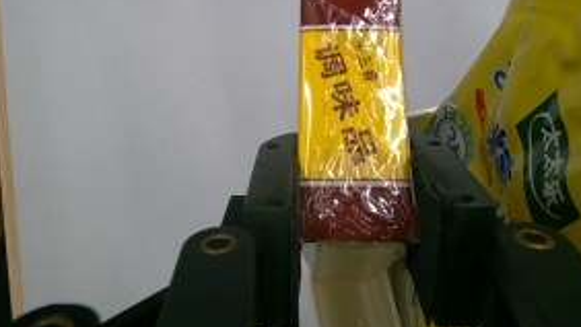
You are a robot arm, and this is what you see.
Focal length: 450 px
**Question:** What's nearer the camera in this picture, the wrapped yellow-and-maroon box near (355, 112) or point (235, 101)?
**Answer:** wrapped yellow-and-maroon box near (355, 112)

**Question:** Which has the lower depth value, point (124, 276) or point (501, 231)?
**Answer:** point (501, 231)

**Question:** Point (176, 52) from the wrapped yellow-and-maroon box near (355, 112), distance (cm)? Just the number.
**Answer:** 22.9

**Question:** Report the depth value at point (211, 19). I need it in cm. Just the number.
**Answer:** 30.1

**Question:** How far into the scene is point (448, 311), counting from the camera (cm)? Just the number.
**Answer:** 7.9

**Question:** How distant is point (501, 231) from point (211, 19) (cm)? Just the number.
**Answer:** 26.9

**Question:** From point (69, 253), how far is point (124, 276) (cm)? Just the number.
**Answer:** 3.5

